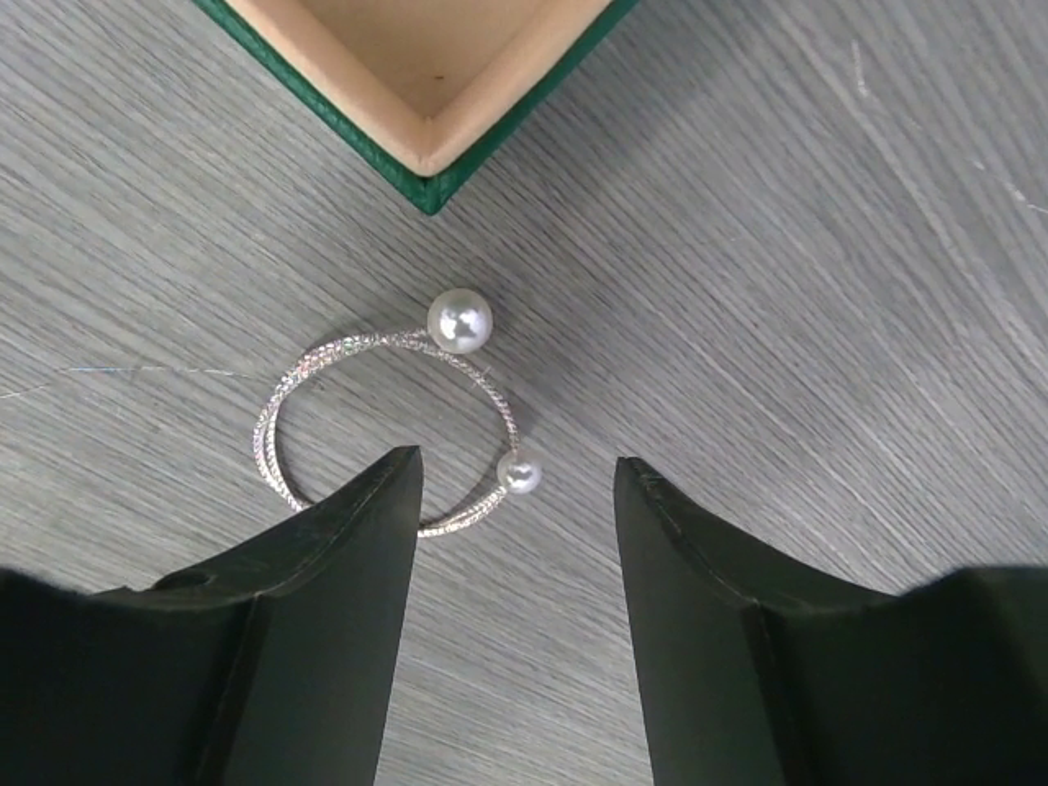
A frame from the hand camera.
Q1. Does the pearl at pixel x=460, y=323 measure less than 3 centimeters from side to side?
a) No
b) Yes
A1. b)

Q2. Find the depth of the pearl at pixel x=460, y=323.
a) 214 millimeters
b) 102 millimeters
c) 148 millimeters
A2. c)

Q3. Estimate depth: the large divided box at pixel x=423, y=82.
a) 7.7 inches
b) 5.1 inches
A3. b)

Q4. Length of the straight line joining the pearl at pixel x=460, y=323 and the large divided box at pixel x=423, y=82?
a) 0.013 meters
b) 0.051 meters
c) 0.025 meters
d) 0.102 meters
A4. b)

